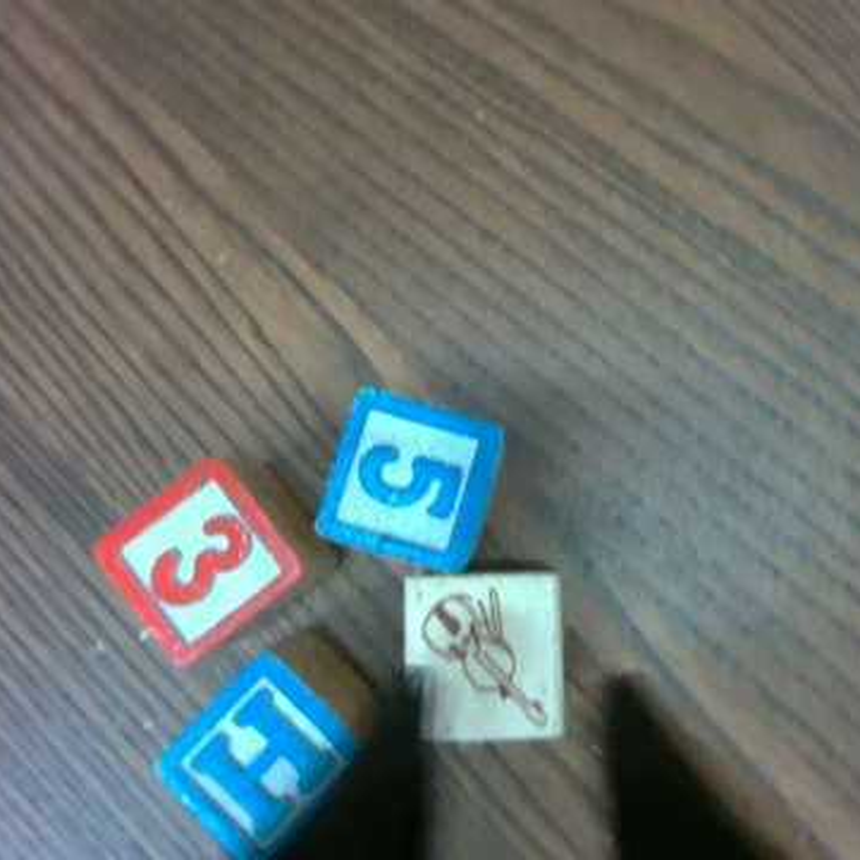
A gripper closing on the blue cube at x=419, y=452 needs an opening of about 3.0 cm.
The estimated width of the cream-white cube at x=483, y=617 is 2.9 cm.
